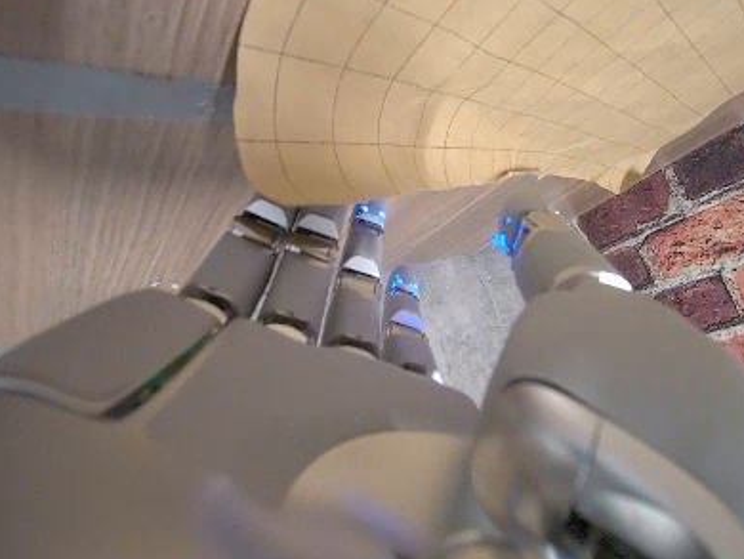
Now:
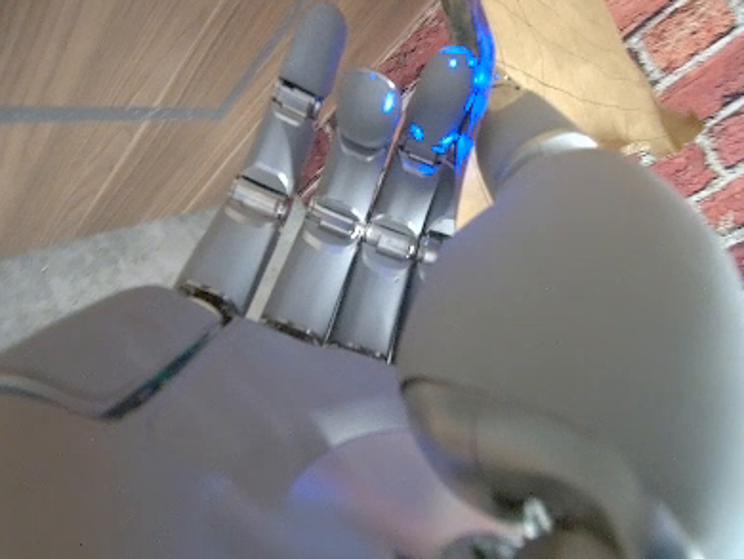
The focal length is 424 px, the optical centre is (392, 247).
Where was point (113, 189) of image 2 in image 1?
[448, 226]
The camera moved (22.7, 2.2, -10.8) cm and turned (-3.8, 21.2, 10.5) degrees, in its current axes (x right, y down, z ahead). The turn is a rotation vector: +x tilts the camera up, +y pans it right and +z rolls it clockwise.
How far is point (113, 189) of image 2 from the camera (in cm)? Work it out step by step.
Match in image 1: (448, 226)
Lens distortion: small
Corrected for the turn = (448, 226) rotated by (3.8, -21.2, -10.5) degrees = (282, 201)
Disparity in x = 282 - 113 = 169 px
Pixels from centre = 282 - 392 = -110 px
Depth = (focal length * move right - pixels from centre * move ahead) / disparity = (424 * 22.7 - (-110) * (-10.8)) / 169 = (9624.8 - 1188) / 169 = 8436.8 / 169 = 49.9 cm
